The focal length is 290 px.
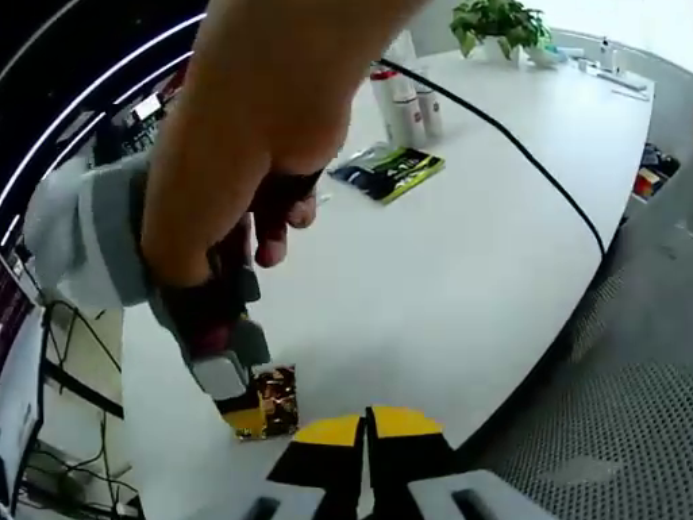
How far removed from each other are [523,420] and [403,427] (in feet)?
0.399

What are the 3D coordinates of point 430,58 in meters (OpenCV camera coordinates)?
(0.388, -0.998, 1.100)

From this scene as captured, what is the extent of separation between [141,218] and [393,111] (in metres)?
0.380

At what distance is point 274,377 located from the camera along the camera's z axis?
219 millimetres

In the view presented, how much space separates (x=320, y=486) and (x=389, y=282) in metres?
0.204

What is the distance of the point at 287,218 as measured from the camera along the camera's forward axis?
0.473 feet

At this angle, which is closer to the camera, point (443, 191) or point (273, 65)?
point (273, 65)

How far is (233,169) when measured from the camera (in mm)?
79

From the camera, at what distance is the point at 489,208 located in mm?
274

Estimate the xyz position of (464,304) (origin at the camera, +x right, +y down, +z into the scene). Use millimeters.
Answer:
(93, 35, 211)

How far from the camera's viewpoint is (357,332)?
0.742ft

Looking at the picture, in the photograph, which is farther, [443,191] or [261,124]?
[443,191]

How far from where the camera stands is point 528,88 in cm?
53.7

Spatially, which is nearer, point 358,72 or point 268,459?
point 358,72

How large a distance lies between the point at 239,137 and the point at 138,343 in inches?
15.42

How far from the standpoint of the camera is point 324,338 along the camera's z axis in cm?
23.3

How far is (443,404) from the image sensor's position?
0.539ft

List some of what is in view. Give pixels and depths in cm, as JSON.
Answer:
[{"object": "table", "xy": [468, 264], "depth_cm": 23.7}, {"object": "sachet", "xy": [281, 399], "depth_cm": 20.3}, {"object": "green-and-black packet", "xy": [389, 169], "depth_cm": 37.6}]
